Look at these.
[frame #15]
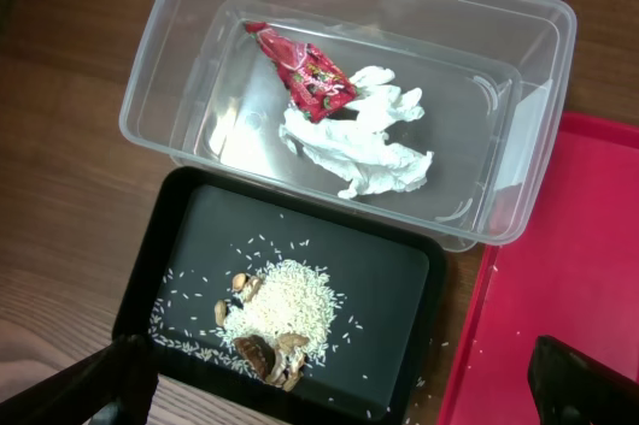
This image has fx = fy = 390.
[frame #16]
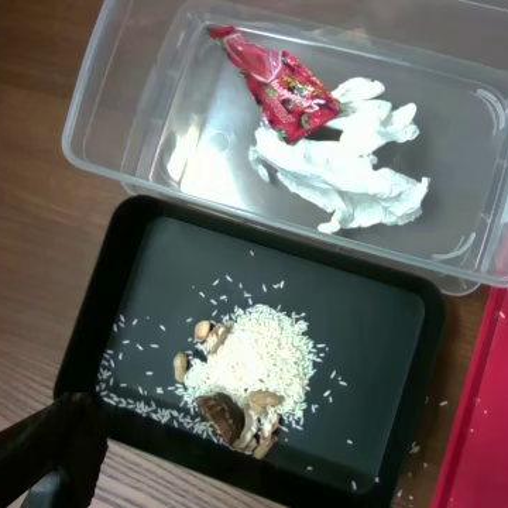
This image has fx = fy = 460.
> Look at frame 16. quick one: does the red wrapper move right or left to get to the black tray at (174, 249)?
left
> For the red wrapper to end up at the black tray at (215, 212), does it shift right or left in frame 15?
left
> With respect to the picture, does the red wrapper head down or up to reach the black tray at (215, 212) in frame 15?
down
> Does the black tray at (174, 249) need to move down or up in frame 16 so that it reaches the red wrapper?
up
